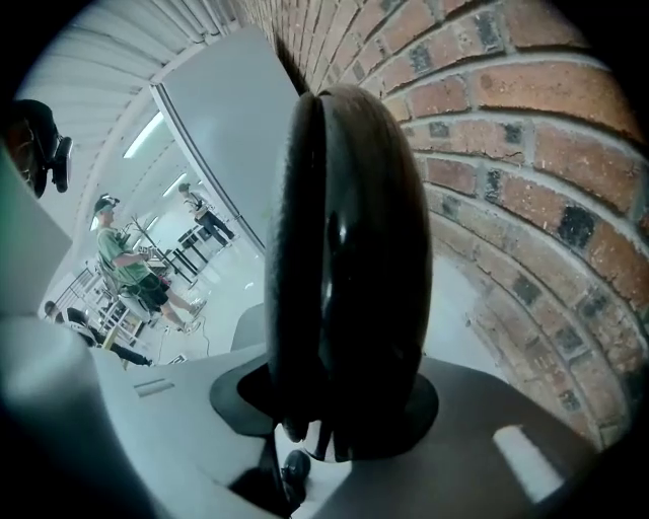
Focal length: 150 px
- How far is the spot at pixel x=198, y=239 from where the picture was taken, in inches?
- around 112 in
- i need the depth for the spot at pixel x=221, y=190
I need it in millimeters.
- around 557 mm
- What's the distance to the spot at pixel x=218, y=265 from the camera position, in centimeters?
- around 241 cm
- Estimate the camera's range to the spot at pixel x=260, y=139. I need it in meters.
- around 0.48 m
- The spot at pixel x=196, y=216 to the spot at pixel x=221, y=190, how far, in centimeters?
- around 296 cm
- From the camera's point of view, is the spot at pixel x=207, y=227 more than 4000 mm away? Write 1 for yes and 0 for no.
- 0
